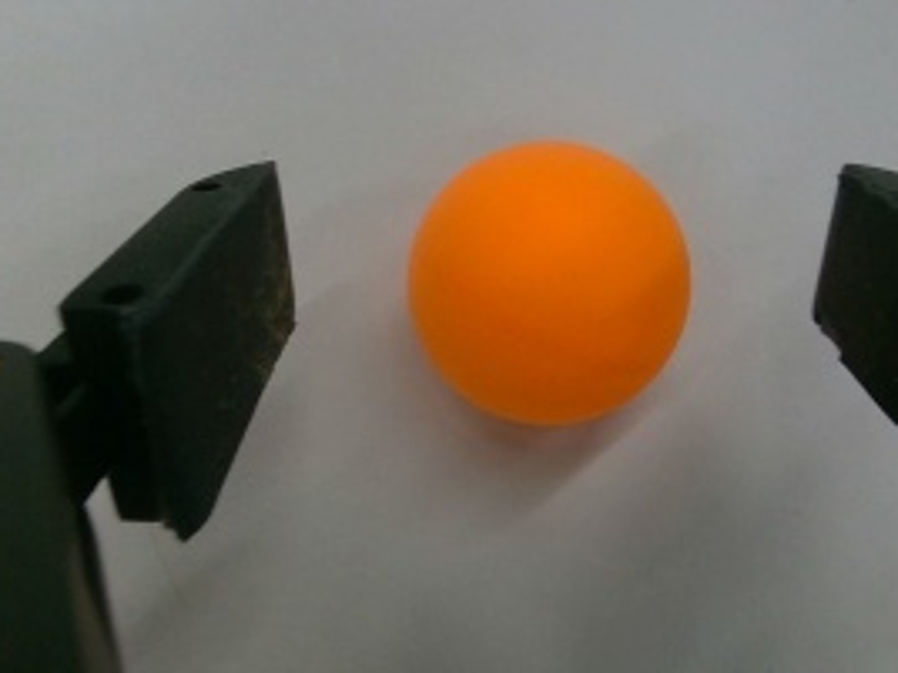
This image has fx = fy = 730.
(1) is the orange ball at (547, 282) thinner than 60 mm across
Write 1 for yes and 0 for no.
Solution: 1
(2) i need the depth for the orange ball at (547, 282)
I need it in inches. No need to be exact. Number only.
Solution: 4
